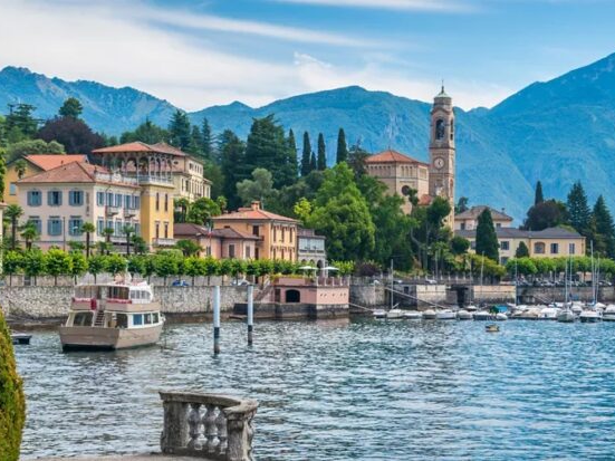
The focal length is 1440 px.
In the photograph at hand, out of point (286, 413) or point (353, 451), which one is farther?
point (286, 413)

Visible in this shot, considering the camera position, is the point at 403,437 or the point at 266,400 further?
the point at 266,400

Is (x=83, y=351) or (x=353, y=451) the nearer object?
(x=353, y=451)

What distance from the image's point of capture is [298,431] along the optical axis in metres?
43.8

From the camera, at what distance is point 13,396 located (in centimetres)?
2140

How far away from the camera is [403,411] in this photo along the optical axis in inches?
1986

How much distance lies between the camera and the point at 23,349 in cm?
7583

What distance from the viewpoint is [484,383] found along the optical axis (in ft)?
205

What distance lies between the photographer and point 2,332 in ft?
71.7

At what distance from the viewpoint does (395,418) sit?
48202 millimetres

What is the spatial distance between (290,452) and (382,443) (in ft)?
11.6

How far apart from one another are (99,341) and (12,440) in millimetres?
55452

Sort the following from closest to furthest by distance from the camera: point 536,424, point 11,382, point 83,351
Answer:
point 11,382, point 536,424, point 83,351

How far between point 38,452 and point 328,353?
142ft

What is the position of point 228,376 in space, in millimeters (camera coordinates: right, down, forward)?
(-3406, 6294, 62119)

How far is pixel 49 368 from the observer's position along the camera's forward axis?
64813 millimetres

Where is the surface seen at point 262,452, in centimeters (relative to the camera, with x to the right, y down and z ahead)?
(-120, 599, 3886)

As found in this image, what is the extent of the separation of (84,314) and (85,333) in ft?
6.22

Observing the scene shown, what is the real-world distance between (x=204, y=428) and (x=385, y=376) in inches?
1641

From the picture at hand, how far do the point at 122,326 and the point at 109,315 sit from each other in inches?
35.5

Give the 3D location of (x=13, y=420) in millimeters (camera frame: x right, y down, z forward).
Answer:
(-4344, 2810, 21499)

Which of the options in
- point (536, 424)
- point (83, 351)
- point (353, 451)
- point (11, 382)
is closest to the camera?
point (11, 382)

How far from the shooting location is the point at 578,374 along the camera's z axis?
68295mm
